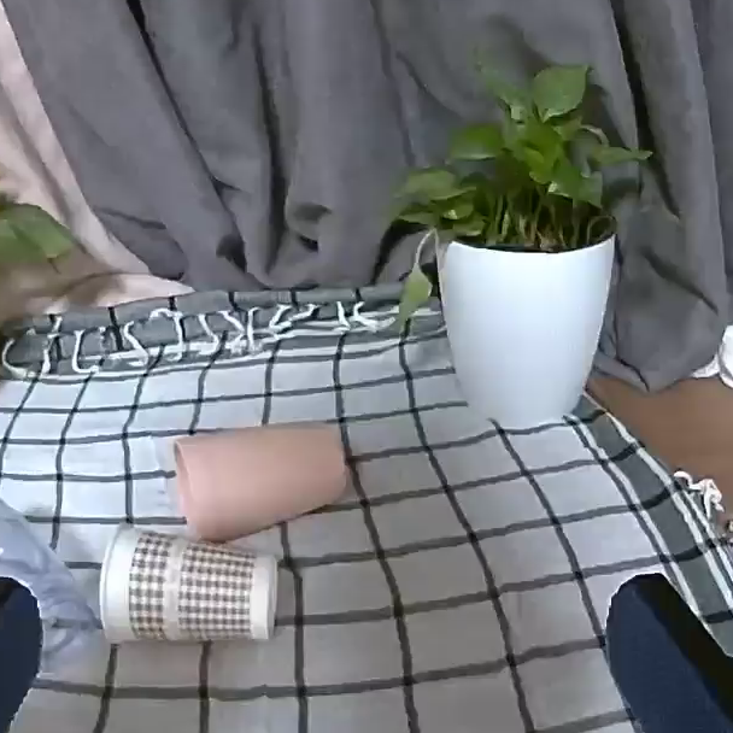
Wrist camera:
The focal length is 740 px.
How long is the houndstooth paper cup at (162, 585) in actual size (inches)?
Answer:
It's about 3.9 in long.
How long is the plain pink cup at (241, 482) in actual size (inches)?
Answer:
It's about 4.6 in long.
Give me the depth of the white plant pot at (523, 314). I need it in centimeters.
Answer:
Close to 53.0 cm.
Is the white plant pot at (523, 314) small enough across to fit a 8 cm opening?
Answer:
no
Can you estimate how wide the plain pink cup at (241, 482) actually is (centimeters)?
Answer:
I'd put it at 6.8 cm.
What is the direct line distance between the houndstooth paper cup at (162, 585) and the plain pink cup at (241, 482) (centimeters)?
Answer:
Somewhere around 10.1 cm.
